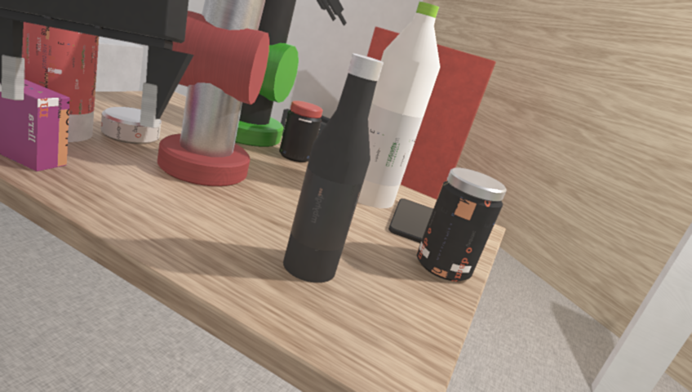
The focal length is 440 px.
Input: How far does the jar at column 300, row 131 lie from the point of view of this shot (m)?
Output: 0.787
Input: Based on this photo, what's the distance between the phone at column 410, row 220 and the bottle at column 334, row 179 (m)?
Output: 0.286
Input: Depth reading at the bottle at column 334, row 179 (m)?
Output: 0.422
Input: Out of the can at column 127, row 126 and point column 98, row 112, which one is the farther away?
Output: point column 98, row 112
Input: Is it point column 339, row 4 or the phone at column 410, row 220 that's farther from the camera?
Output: point column 339, row 4
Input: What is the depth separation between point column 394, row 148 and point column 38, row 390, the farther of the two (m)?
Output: 0.575
